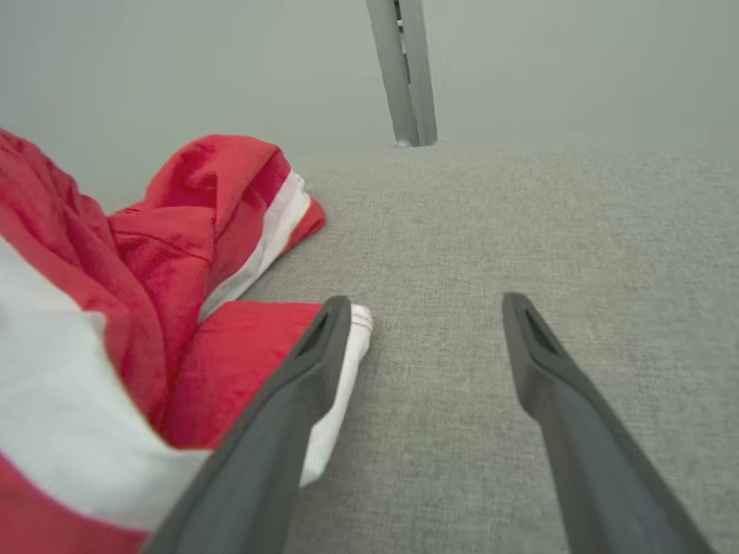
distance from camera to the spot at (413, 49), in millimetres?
550 millimeters
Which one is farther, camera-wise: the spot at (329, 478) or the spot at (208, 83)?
the spot at (208, 83)
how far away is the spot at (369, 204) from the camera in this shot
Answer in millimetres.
268 millimeters
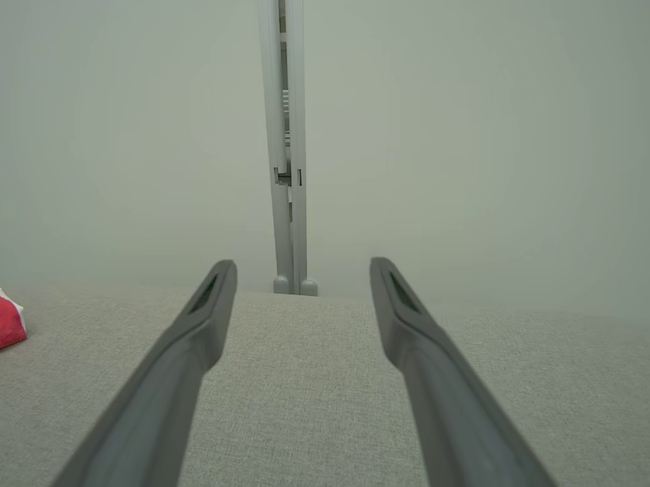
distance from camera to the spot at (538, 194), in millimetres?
678 millimeters
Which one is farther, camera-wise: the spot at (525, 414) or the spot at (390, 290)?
the spot at (525, 414)
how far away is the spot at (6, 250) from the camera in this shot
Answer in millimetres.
854 millimeters
